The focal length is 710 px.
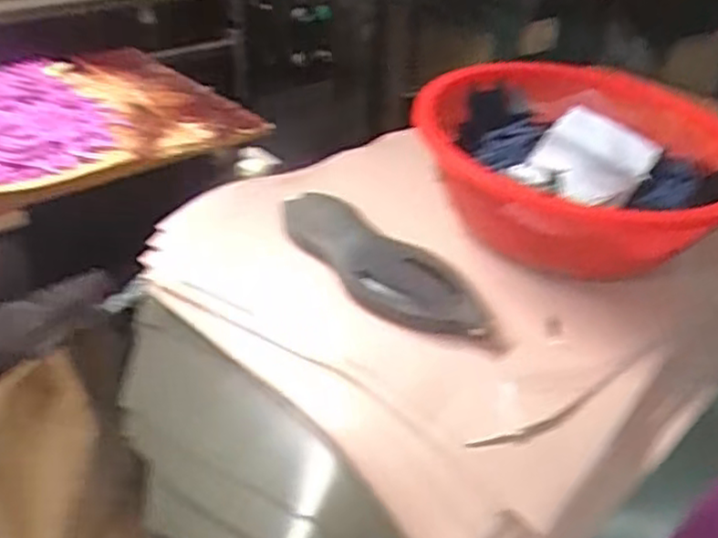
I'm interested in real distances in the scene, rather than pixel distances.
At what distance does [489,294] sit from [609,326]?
135 millimetres

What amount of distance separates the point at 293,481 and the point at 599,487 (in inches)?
12.12

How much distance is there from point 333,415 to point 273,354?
0.326 ft

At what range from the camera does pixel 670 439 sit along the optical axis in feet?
2.30

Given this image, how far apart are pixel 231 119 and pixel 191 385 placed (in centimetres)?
47.3

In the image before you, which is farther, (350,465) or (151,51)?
(151,51)

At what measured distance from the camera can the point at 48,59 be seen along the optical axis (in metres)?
1.25

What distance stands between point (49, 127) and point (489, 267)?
66.3cm

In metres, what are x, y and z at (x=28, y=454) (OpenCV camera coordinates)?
(-0.538, 0.303, 1.174)

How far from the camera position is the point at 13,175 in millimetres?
951

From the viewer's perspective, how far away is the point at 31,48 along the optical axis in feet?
3.96

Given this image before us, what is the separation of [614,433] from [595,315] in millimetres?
143

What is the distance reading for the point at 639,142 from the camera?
77.0cm

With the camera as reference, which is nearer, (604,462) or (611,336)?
(604,462)

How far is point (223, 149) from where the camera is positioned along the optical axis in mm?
1082

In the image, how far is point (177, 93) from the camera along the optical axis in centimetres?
122.0

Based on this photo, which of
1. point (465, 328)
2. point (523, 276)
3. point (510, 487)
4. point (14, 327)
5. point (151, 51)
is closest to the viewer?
point (510, 487)

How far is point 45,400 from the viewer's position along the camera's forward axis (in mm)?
1121

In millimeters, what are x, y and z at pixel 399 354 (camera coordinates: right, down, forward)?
(41, 88, 723)

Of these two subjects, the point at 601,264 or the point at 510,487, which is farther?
the point at 601,264

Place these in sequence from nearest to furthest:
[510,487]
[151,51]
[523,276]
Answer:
[510,487] → [523,276] → [151,51]

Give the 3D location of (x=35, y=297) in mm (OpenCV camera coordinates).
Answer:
(-597, 53, 1326)

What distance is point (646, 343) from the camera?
0.75m
